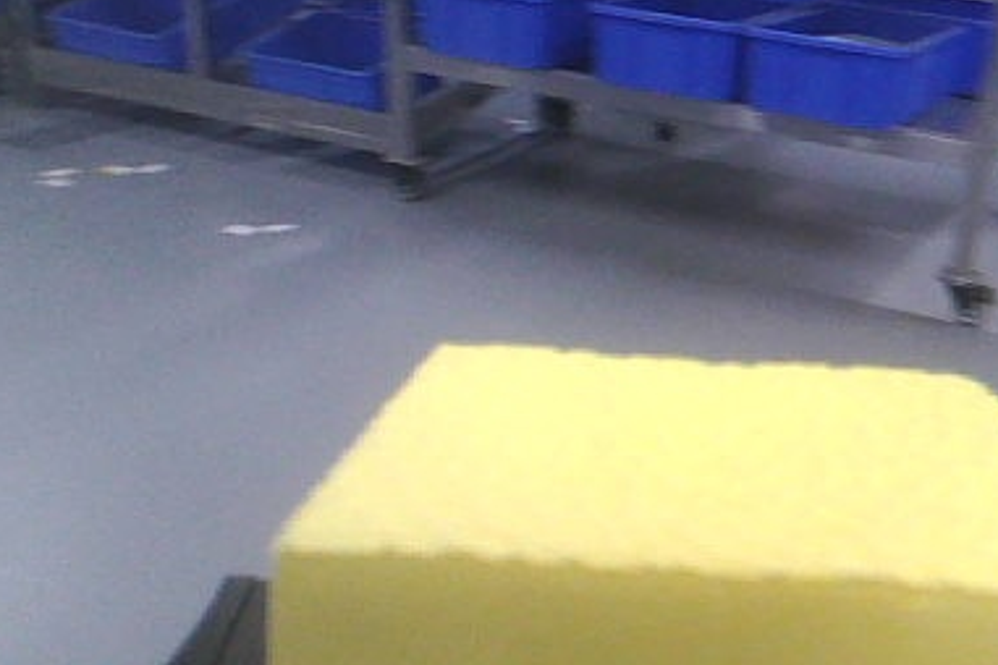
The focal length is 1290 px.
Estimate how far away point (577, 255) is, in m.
2.897
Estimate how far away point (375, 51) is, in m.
3.454
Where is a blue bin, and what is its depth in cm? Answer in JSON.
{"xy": [842, 64], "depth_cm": 253.6}
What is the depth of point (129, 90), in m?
3.530
